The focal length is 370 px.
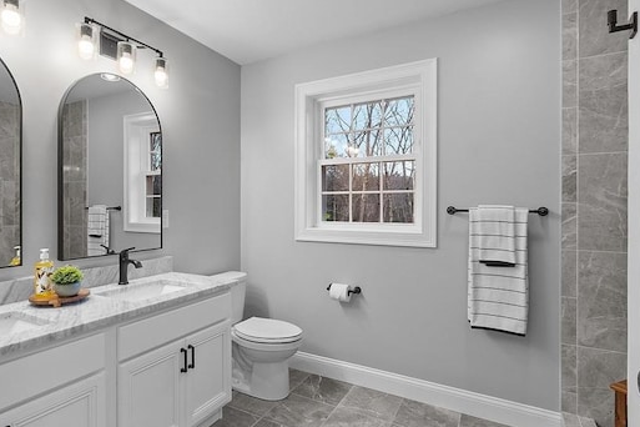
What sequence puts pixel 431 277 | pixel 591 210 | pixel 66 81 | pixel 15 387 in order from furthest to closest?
pixel 431 277
pixel 591 210
pixel 66 81
pixel 15 387

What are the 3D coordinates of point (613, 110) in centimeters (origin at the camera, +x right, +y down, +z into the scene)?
(157, -56, 210)

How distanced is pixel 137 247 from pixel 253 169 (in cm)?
126

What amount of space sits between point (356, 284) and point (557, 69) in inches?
72.4

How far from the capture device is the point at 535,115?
2284mm

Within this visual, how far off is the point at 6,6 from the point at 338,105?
2.16 m

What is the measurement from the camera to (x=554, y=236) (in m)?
2.27

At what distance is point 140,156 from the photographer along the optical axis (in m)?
2.22

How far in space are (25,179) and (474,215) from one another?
8.16 feet

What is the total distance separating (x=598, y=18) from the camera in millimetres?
2130

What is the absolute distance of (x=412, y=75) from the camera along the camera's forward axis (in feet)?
8.53

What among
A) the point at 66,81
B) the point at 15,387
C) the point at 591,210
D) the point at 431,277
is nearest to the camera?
the point at 15,387

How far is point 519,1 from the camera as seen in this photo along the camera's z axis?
7.53ft

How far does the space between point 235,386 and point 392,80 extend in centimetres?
247

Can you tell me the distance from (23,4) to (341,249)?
7.68 feet

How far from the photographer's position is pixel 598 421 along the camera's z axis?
2198mm

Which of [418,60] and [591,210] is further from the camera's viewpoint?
[418,60]

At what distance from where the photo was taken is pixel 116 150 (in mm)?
2092

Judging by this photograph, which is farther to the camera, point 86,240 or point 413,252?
point 413,252

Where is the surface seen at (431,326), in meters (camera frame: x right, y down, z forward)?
(0.74, 0.76, 2.57)

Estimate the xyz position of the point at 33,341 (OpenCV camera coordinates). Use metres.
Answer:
(-0.99, 0.44, 1.19)

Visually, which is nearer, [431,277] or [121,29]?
[121,29]

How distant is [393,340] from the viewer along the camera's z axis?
2.67 meters
